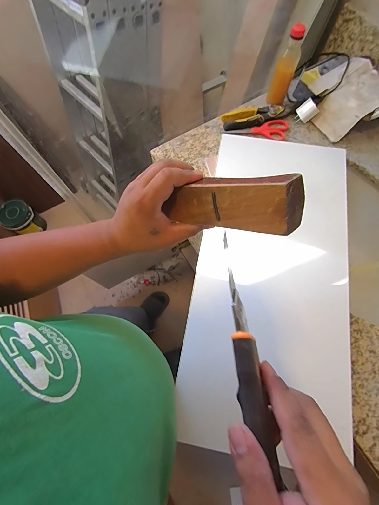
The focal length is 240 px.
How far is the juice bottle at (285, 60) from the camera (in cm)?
59.3
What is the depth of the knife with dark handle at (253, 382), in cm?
18.3
